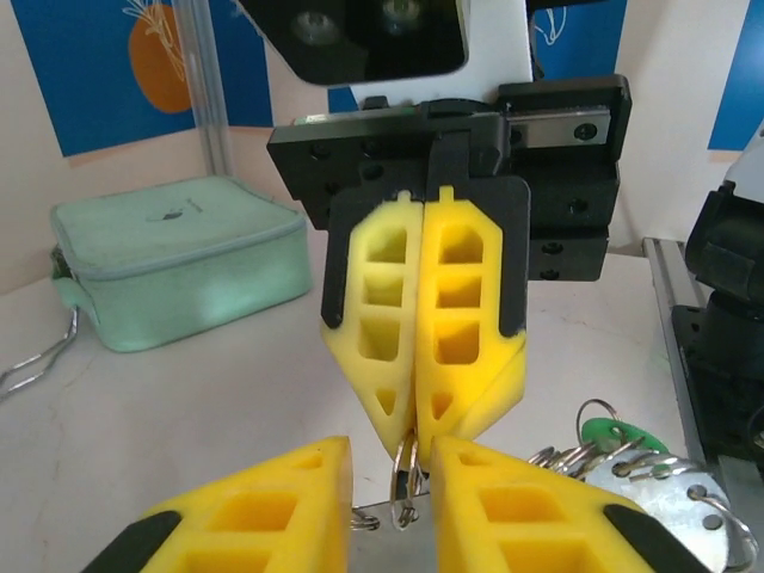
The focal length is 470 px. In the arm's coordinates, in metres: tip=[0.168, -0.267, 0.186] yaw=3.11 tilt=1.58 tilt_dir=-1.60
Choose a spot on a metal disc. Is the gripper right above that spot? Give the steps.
Metal disc: pixel (672, 509)
Spot straight below the gripper: below the picture
Offset right in the picture ≈ 0.060 m
Offset up in the picture ≈ 0.000 m
Picture right, in the arm's axes = (cos(yaw), sin(yaw)) = (cos(3.11), sin(3.11)) = (-1.000, 0.032)
Picture up, in the arm's axes = (-sin(yaw), cos(yaw)) = (-0.032, -1.000)
Move = offset right × picture right + offset up × picture up = 0.060 × (-1.000, 0.032) + 0.000 × (-0.032, -1.000) = (-0.060, 0.002) m
Target = tip + move = (0.168, -0.267) + (-0.060, 0.002) = (0.108, -0.265) m
Length of the move = √((-0.060)² + 0.002²) = 0.060 m
Lined up (within 0.02 m)? 0.060 ≥ 0.02, so no
